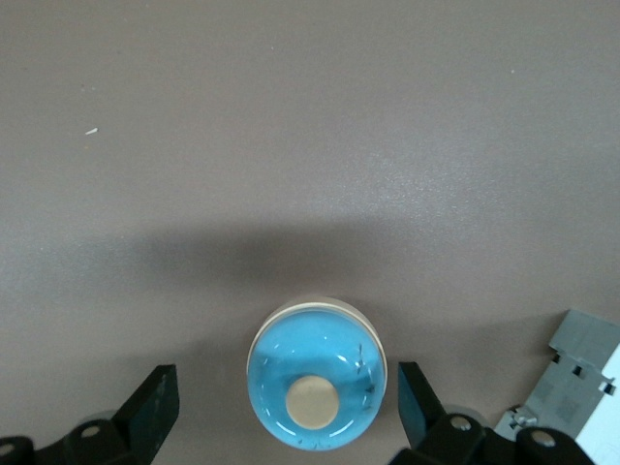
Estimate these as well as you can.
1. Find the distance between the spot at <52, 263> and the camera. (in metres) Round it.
Roughly 0.18 metres from the viewpoint.
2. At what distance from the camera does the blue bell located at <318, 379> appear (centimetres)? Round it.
14 centimetres from the camera.
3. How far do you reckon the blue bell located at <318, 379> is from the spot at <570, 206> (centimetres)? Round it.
Close to 14 centimetres.
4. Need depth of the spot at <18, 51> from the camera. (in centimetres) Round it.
The depth is 18 centimetres.
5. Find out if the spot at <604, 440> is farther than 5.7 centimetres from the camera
Yes.
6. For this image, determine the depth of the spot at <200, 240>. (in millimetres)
It's roughly 180 millimetres from the lens.
